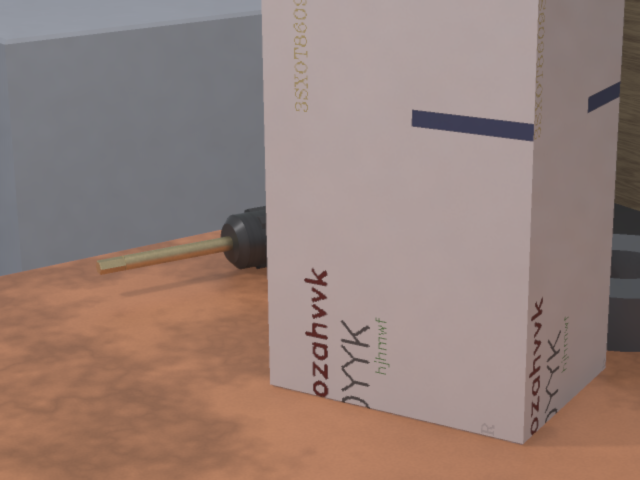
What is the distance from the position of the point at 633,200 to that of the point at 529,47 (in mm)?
3508

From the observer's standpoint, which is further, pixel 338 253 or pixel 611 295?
pixel 611 295

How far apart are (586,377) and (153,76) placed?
109.2 cm

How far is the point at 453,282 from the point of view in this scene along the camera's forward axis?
1.375 feet

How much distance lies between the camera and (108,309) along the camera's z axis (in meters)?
0.534

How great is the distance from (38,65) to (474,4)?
108.3 centimetres

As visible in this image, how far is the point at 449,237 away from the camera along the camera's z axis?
416 millimetres

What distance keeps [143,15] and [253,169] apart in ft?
0.672

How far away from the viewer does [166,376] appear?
0.474m

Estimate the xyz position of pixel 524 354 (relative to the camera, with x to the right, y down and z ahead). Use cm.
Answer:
(5.8, 3.2, 41.3)

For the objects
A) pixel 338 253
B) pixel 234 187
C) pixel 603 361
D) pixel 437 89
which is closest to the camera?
pixel 437 89

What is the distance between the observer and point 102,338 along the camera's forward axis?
0.506 m

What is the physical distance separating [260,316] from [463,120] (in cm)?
14.9

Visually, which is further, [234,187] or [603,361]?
[234,187]

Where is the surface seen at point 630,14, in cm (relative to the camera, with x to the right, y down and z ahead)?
(78.4, -57.0, 370.5)

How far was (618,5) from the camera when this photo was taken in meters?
0.435

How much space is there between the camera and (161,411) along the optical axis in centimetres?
44.8

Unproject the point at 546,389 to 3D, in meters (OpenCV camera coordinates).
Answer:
(0.067, 0.044, 0.431)

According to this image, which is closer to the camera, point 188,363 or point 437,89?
point 437,89

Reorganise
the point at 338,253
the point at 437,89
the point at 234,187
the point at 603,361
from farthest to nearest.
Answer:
the point at 234,187 > the point at 603,361 > the point at 338,253 > the point at 437,89

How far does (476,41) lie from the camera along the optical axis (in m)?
0.395

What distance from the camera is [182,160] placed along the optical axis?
1545mm

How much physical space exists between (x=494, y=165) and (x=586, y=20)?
5.1 centimetres
